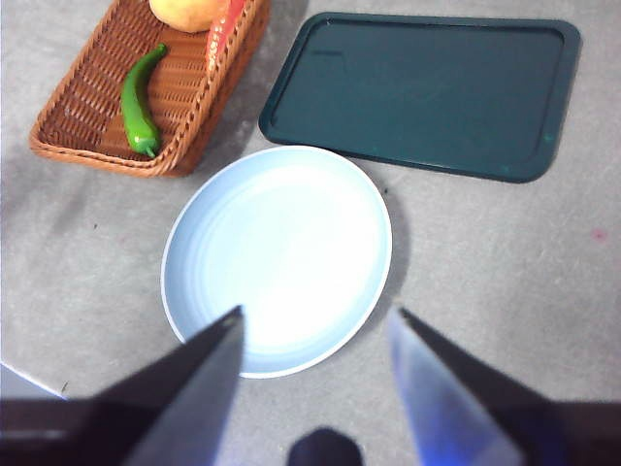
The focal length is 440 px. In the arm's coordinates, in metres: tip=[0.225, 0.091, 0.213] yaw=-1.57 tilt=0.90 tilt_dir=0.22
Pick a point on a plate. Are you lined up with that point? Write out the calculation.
Plate: at (283, 237)
Going straight down, the gripper lands at: (389, 404)
Gap right in the picture ≈ -0.081 m
Gap up in the picture ≈ 0.137 m
Picture right, in the arm's axes = (cos(yaw), sin(yaw)) = (cos(-1.57), sin(-1.57)) = (0.001, -1.000)
Picture up, in the arm's axes = (-sin(yaw), cos(yaw)) = (1.000, 0.001)
Move = gap right * picture right + gap up * picture up = -0.081 * (0.001, -1.000) + 0.137 * (1.000, 0.001) = (0.137, 0.081) m
Target = tip + move = (0.225, 0.091) + (0.137, 0.081) = (0.362, 0.172) m
Distance to move = sqrt(0.137^2 + 0.081^2) = 0.159 m
Lined up (within 0.02 m)? 0.159 >= 0.02, so no
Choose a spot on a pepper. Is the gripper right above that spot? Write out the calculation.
Pepper: at (141, 130)
Going straight down, the gripper lands at: (389, 404)
Gap right in the picture ≈ -0.217 m
Gap up in the picture ≈ 0.247 m
Picture right, in the arm's axes = (cos(yaw), sin(yaw)) = (cos(-1.57), sin(-1.57)) = (0.001, -1.000)
Picture up, in the arm's axes = (-sin(yaw), cos(yaw)) = (1.000, 0.001)
Move = gap right * picture right + gap up * picture up = -0.217 * (0.001, -1.000) + 0.247 * (1.000, 0.001) = (0.247, 0.217) m
Target = tip + move = (0.225, 0.091) + (0.247, 0.217) = (0.472, 0.308) m
Distance to move = sqrt(0.247^2 + 0.217^2) = 0.329 m
Lined up (within 0.02 m)? 0.329 >= 0.02, so no
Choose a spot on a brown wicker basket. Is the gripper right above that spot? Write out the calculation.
Brown wicker basket: at (79, 125)
Going straight down, the gripper lands at: (389, 404)
Gap right in the picture ≈ -0.308 m
Gap up in the picture ≈ 0.282 m
Picture right, in the arm's axes = (cos(yaw), sin(yaw)) = (cos(-1.57), sin(-1.57)) = (0.001, -1.000)
Picture up, in the arm's axes = (-sin(yaw), cos(yaw)) = (1.000, 0.001)
Move = gap right * picture right + gap up * picture up = -0.308 * (0.001, -1.000) + 0.282 * (1.000, 0.001) = (0.282, 0.308) m
Target = tip + move = (0.225, 0.091) + (0.282, 0.308) = (0.507, 0.399) m
Distance to move = sqrt(0.282^2 + 0.308^2) = 0.418 m
Lined up (within 0.02 m)? 0.418 >= 0.02, so no
